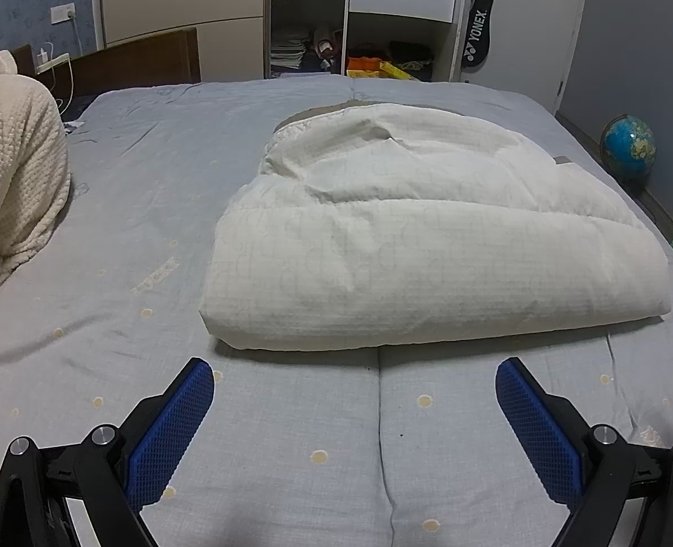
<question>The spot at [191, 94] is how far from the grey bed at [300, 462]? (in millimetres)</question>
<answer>1010</answer>
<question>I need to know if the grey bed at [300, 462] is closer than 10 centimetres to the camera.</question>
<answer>nope</answer>
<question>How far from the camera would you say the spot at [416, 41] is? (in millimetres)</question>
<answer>1702</answer>
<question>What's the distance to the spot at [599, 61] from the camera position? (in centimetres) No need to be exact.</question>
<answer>138</answer>
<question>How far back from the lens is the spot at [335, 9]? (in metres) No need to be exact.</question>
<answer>1.48</answer>
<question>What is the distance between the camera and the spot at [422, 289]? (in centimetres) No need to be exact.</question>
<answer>26</answer>
